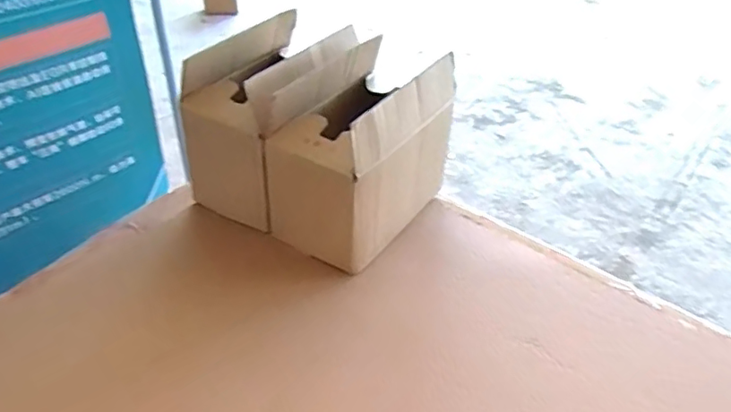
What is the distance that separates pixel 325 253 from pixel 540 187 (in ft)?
5.145

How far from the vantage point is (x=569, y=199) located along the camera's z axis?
6.815ft

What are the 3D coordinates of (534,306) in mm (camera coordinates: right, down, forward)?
(206, 123, 696)

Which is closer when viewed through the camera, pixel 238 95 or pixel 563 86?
pixel 238 95

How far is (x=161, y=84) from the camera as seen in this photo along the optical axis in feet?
3.427

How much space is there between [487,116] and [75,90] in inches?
71.40

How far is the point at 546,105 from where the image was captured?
251.1 centimetres

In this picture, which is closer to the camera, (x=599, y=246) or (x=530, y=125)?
(x=599, y=246)

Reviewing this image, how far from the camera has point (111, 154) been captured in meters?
1.000

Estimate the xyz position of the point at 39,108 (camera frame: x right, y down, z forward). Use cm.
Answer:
(-49.6, -14.8, 87.0)

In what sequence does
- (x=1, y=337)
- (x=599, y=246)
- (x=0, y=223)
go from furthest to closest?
(x=599, y=246) → (x=0, y=223) → (x=1, y=337)

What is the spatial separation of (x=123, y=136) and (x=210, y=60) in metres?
0.381

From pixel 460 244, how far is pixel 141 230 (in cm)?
42.8

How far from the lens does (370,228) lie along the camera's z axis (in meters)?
0.718

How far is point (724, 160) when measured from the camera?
7.509 ft

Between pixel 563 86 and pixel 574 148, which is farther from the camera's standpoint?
pixel 563 86

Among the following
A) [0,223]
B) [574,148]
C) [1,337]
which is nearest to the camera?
[1,337]

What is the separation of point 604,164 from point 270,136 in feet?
6.214

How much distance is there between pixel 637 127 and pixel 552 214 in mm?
737

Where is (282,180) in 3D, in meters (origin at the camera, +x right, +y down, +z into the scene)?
(-0.102, -0.032, 0.705)

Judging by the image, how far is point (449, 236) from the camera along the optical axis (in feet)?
2.525

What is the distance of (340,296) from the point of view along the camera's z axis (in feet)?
2.359

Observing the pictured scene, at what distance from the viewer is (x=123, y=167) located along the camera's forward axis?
102.8cm
